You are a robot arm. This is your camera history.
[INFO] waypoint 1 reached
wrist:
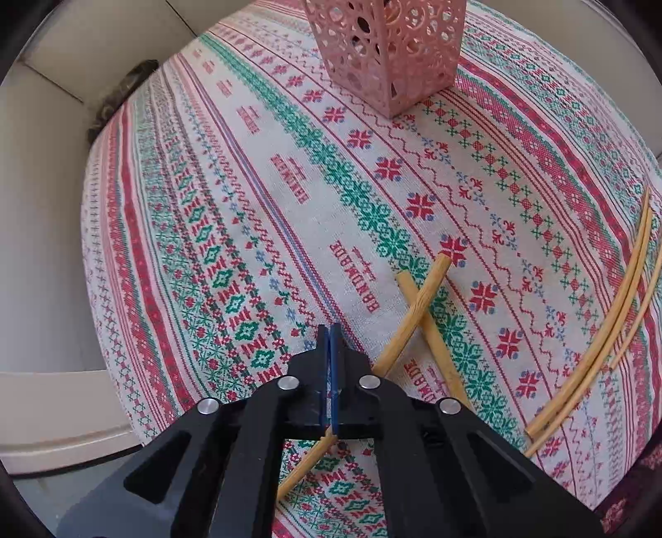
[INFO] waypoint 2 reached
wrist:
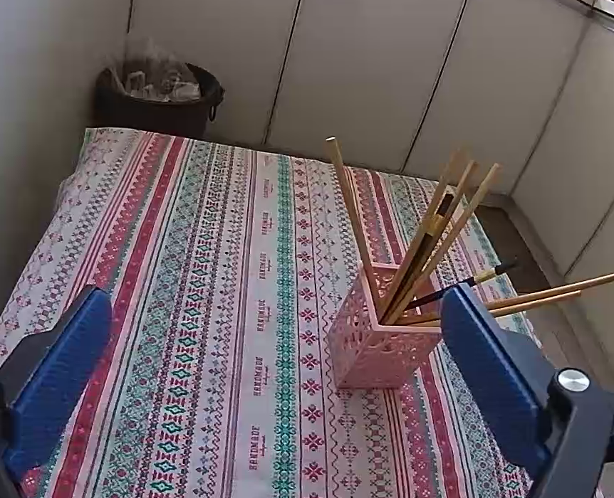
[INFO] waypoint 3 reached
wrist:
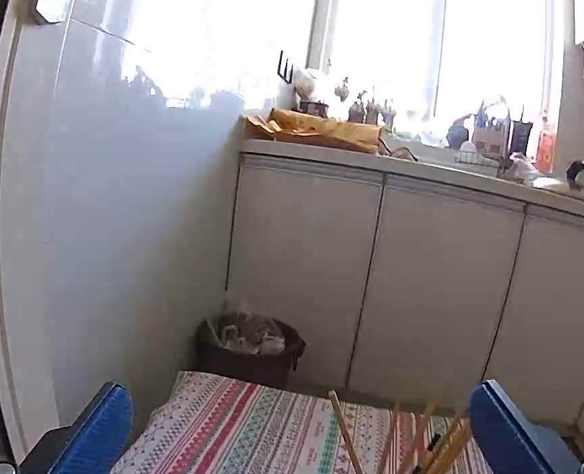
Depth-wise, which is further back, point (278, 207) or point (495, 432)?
Of point (278, 207) and point (495, 432), the one sitting further away is point (278, 207).
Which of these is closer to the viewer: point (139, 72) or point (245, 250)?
Point (139, 72) and point (245, 250) differ in depth, and the closer of them is point (139, 72).
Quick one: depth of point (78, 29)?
Looking through the camera, point (78, 29) is about 43.6 cm away.
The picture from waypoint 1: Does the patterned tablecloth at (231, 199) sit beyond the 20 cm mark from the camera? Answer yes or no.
no
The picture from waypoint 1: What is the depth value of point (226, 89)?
The range from the camera to point (226, 89) is 16.6 cm.
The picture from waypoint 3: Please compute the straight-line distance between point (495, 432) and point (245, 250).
The Euclidean distance from point (495, 432) to point (245, 250) measures 110.9 cm.
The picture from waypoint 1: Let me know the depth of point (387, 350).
The camera depth at point (387, 350) is 10.4 cm.
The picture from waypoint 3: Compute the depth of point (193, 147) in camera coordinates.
The distance between the camera and point (193, 147) comes out to 85.5 cm.
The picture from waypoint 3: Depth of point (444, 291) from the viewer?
The picture puts point (444, 291) at a depth of 107.4 cm.
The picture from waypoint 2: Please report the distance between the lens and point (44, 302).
From the lens, point (44, 302) is about 36.0 cm away.
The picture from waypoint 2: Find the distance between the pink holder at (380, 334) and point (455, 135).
The real-world distance between the pink holder at (380, 334) and point (455, 135) is approximately 97.4 cm.
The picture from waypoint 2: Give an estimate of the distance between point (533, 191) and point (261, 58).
Between point (533, 191) and point (261, 58), the distance is 88.3 cm.
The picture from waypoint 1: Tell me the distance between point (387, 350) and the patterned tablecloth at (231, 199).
In the real scene, point (387, 350) and the patterned tablecloth at (231, 199) are separated by 12.2 cm, point to point.
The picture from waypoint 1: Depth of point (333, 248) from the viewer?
The distance between the camera and point (333, 248) comes out to 12.6 cm.
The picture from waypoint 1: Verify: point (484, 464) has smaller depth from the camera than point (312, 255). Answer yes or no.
yes
